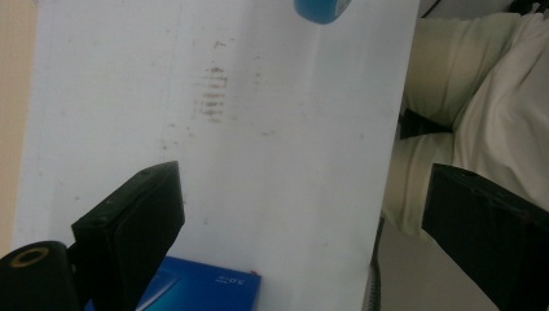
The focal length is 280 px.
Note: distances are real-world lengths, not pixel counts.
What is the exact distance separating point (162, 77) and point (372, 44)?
27.6 cm

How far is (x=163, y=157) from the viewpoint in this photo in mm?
382

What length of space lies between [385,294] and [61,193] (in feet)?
3.179

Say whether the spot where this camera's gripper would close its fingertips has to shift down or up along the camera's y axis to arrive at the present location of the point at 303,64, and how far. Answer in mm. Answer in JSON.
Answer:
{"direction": "up", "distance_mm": 124}

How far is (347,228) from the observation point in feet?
1.185

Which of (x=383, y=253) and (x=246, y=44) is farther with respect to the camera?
(x=383, y=253)

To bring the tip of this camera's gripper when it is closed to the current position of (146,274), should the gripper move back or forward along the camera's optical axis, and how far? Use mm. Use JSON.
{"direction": "back", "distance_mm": 38}

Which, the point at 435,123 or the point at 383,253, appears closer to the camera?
the point at 435,123

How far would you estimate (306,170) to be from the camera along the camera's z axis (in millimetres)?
364

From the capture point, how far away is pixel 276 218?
370mm

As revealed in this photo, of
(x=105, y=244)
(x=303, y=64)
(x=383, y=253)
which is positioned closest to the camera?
(x=105, y=244)

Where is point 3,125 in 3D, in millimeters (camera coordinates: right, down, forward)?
(-393, -45, 405)

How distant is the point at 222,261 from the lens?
379 millimetres

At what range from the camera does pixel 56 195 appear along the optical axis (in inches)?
15.75

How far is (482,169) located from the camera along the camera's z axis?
0.404 meters

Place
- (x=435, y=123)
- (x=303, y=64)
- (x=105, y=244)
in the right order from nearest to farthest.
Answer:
(x=105, y=244) → (x=303, y=64) → (x=435, y=123)

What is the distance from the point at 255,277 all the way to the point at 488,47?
1.580 feet

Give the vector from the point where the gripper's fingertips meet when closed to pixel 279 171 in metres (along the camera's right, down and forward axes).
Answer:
(-0.004, 0.013, 0.254)

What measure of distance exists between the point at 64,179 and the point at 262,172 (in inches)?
11.26

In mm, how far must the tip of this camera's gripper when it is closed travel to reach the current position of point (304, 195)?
257

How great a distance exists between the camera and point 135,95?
15.08 inches

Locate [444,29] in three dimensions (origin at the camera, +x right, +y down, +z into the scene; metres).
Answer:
(0.275, -0.205, 0.451)

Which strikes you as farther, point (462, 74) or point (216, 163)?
point (462, 74)

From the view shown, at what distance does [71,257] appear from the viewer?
6.1cm

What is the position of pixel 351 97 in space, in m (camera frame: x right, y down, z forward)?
(0.097, -0.073, 0.355)

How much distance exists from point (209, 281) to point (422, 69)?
0.455 m

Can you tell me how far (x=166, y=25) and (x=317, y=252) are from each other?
36.2 cm
